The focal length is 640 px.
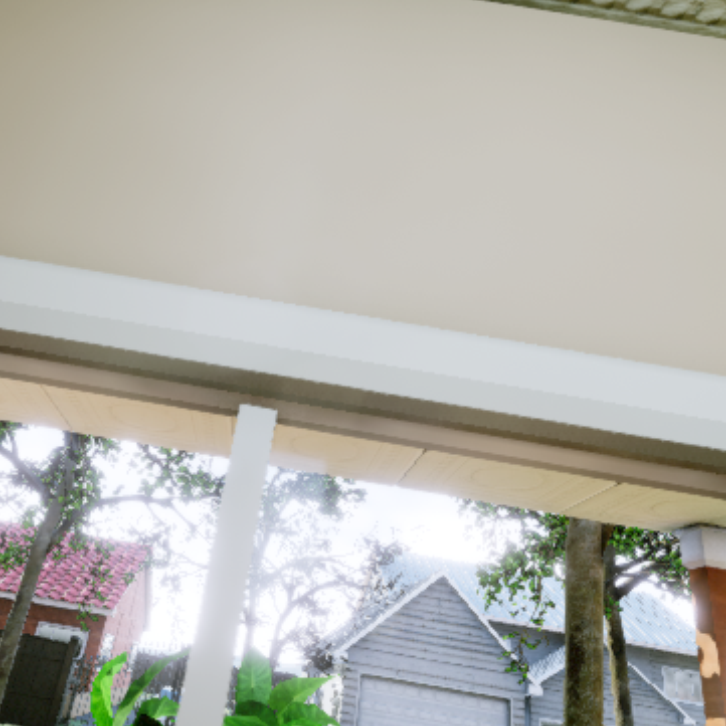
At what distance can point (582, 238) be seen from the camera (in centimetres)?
99

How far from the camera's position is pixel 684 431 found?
87 cm

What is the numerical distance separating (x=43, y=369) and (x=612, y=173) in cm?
90

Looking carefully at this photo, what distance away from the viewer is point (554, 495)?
378 centimetres

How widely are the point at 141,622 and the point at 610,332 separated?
36.0 meters

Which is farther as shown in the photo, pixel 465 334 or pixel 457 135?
pixel 457 135

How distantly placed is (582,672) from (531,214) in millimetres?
8744

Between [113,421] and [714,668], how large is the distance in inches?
138

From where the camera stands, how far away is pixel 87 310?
2.60 ft

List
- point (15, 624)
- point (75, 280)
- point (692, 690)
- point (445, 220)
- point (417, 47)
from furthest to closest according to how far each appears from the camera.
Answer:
point (692, 690) → point (15, 624) → point (417, 47) → point (445, 220) → point (75, 280)

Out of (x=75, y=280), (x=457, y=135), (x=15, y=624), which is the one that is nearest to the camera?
(x=75, y=280)

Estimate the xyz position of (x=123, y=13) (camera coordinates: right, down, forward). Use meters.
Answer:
(-0.41, -0.59, 1.05)

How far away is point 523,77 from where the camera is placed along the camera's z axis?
112cm

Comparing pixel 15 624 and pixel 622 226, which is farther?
pixel 15 624

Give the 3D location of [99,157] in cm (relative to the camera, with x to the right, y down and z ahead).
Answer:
(-39, -30, 91)

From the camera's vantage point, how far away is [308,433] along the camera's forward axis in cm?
332

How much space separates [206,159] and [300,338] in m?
0.33

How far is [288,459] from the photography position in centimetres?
376

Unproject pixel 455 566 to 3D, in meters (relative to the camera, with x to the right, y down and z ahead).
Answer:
(4.78, 11.00, 35.77)

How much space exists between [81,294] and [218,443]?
2938mm

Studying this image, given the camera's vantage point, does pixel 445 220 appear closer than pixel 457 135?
Yes

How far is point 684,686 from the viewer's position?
31.3 m

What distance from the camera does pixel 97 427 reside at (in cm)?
364
